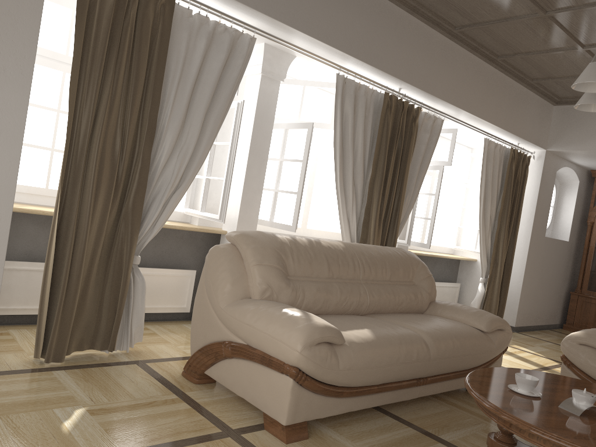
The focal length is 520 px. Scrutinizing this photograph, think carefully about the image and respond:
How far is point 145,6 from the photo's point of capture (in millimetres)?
2980

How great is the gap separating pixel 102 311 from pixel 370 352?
165 centimetres

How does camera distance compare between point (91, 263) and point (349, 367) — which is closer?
point (349, 367)

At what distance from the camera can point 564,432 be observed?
6.47ft

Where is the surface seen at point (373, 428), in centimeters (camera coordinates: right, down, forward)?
(40, 108, 271)

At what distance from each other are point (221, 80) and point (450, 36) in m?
2.38

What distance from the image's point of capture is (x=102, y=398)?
8.27ft

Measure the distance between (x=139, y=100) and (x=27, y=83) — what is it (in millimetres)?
640

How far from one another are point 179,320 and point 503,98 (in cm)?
406

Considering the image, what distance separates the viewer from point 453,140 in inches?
222

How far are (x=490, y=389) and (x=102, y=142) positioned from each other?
2.40 m

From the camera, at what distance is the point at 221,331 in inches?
110

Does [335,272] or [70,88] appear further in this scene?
[335,272]

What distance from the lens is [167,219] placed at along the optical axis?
334 cm

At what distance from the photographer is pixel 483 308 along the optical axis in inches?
242

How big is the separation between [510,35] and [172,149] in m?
3.22

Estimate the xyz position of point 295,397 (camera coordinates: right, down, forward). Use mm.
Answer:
(-12, 801, 2379)

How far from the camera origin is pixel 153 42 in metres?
3.08

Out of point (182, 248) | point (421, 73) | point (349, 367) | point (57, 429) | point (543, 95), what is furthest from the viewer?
point (543, 95)

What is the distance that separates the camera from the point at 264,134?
13.8ft

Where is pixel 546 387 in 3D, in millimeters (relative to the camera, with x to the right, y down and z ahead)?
(1242, 821, 2576)

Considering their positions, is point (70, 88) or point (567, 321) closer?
point (70, 88)

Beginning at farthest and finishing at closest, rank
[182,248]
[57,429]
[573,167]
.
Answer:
[573,167] > [182,248] > [57,429]
